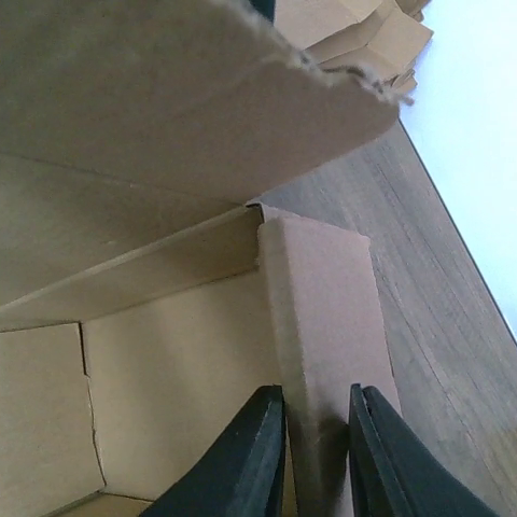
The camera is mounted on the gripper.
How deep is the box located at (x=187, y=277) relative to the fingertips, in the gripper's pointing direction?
60 millimetres
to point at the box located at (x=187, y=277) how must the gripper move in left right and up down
left by 46 millimetres, then up by 2 millimetres
